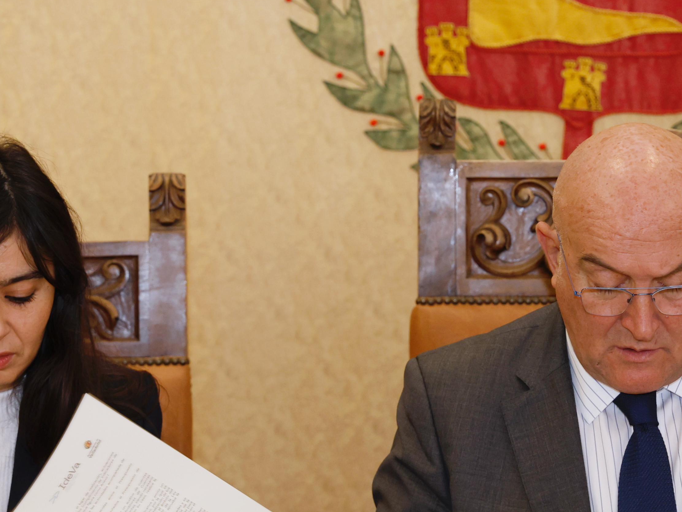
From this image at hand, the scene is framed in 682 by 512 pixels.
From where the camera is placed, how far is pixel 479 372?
2.01 m

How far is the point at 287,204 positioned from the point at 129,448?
6.65 ft

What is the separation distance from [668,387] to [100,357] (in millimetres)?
894

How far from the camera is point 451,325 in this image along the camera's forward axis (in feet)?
7.74

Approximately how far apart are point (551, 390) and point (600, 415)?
82mm

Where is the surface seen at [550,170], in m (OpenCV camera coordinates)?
(0.38, -0.15, 2.40)

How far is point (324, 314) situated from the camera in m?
3.46

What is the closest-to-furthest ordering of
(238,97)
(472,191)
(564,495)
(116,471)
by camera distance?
1. (116,471)
2. (564,495)
3. (472,191)
4. (238,97)

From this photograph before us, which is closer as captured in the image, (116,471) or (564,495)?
(116,471)

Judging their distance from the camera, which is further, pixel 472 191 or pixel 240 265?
pixel 240 265

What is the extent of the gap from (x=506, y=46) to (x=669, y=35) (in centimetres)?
41

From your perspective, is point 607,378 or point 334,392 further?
point 334,392

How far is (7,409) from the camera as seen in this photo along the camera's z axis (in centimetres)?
204

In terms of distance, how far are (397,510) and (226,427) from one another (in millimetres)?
1547

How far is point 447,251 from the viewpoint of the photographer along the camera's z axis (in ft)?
7.82

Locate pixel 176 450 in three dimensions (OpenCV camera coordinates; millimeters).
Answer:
(-193, 229, 1520)

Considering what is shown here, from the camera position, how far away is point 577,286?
1.90m

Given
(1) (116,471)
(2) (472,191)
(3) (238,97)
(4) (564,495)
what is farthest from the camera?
(3) (238,97)

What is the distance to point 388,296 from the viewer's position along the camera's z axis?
347cm

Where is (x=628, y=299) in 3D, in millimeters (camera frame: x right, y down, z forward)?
(402, 62, 1867)

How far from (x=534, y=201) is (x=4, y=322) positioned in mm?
1002

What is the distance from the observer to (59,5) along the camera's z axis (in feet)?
11.1

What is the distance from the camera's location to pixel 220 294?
11.3ft
